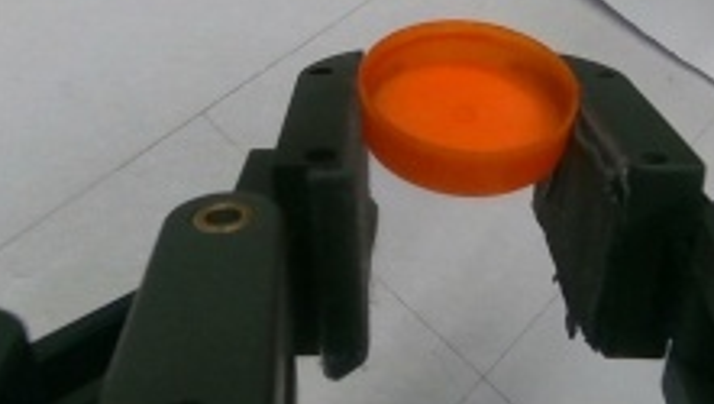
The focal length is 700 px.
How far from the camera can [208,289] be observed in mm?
68

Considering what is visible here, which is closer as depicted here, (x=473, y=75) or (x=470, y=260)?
(x=473, y=75)

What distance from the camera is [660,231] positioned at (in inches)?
3.24

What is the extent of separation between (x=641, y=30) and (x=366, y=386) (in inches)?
4.93

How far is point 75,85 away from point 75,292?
2.20 inches

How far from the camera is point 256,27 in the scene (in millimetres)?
187

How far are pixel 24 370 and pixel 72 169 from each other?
0.105m

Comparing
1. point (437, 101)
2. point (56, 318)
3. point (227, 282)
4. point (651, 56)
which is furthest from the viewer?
point (651, 56)

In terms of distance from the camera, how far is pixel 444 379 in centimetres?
13.9

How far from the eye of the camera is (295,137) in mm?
89

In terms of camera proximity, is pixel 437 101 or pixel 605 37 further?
pixel 605 37

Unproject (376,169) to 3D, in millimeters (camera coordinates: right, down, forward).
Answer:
(5, -8, 164)

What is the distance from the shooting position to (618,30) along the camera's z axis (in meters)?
0.191

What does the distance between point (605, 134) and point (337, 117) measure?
0.035 metres

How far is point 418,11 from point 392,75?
0.297ft

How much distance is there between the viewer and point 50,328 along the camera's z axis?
0.466 feet

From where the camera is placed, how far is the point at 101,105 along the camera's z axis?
17.2 cm

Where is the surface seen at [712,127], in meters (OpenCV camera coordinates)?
(0.092, -0.019, 0.174)

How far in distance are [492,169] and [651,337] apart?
0.030m

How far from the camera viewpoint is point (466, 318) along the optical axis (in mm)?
146

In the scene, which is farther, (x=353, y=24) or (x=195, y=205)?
(x=353, y=24)

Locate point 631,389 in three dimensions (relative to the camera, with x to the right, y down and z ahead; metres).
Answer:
(0.056, 0.038, 0.139)

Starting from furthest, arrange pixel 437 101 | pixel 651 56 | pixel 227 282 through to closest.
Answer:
pixel 651 56 > pixel 437 101 > pixel 227 282
